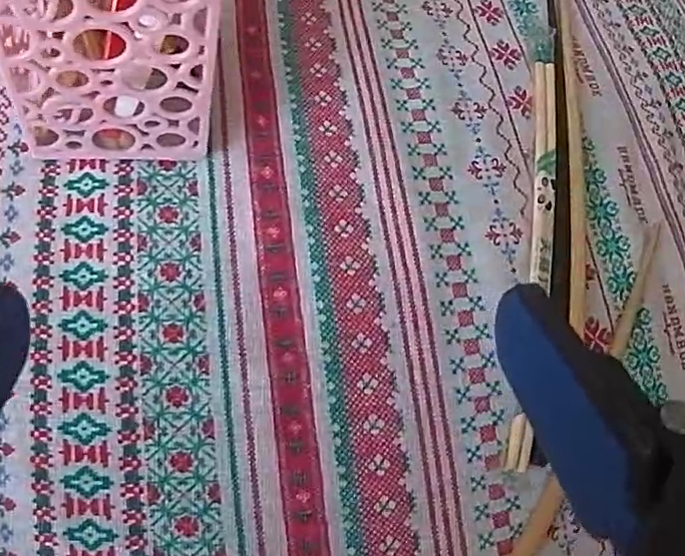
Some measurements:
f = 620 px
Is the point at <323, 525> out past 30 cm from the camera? No.
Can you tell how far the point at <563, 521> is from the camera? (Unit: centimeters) Roughly 20.9 cm.
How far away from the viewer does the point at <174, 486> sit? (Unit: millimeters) 185 mm from the camera.
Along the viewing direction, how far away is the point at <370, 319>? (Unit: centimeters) 21.9 cm or so.
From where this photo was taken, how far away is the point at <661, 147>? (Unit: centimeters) 28.2 cm from the camera.
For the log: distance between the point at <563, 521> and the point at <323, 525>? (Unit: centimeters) 8.9 cm
